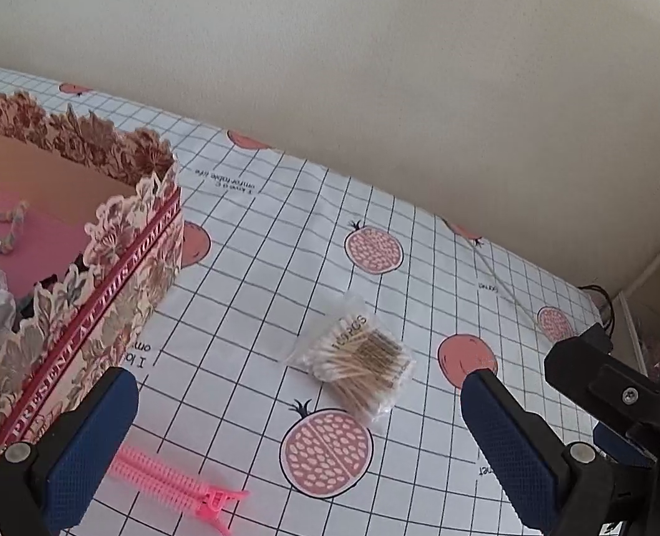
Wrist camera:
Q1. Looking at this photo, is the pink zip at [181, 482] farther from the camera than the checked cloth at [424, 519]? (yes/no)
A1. No

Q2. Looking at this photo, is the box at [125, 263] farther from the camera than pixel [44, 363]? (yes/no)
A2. Yes

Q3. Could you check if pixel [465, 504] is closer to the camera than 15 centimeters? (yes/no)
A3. No

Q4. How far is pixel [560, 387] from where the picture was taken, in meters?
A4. 0.107 meters

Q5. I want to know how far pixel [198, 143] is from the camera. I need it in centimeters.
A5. 41.3 centimeters

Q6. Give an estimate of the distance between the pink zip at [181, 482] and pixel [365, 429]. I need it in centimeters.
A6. 13.6 centimeters

